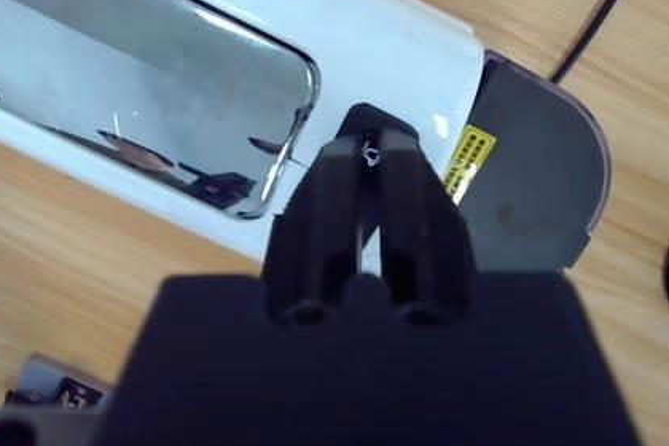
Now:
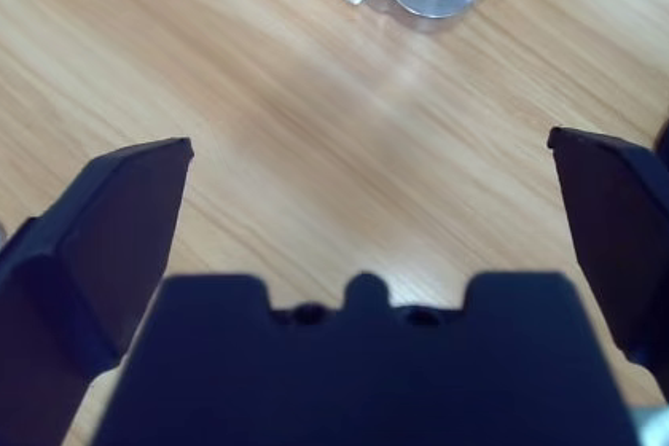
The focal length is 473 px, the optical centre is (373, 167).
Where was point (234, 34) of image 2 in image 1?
hidden
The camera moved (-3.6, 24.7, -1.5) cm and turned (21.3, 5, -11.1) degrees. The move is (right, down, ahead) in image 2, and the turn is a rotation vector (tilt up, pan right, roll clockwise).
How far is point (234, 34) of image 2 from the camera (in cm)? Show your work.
In image 1: hidden, so can't triangulate
Depth: about 33.5 cm
